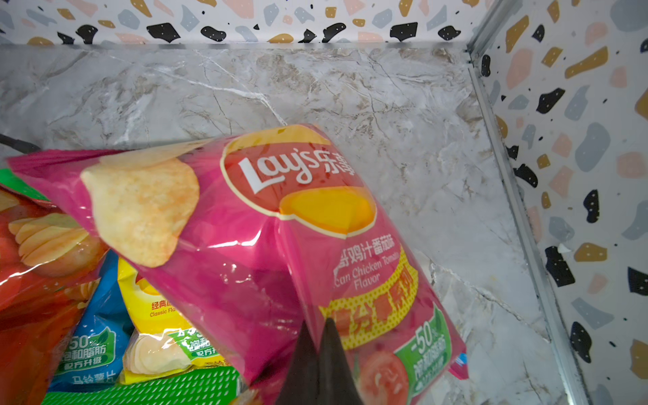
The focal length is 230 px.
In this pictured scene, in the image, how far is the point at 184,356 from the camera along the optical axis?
227 millimetres

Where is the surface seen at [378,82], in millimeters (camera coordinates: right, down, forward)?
(114, -215, 441)

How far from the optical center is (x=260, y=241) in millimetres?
105

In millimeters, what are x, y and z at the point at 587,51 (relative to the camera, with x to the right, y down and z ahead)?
(382, -198, 322)

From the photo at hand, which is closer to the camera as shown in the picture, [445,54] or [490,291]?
[490,291]

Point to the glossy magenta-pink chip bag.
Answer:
(245, 263)

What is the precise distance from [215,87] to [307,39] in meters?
0.22

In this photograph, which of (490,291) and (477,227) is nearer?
(490,291)

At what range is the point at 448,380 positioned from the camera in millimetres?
292

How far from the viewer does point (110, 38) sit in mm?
474

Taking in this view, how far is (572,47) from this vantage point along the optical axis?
0.34 m

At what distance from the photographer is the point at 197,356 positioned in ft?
0.75

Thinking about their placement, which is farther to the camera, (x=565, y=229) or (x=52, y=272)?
(x=565, y=229)

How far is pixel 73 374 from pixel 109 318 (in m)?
0.06

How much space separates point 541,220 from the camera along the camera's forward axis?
390mm

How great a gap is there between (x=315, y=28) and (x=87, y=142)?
0.47 metres

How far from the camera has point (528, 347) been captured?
1.001 ft

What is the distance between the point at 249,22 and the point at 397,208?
1.470ft
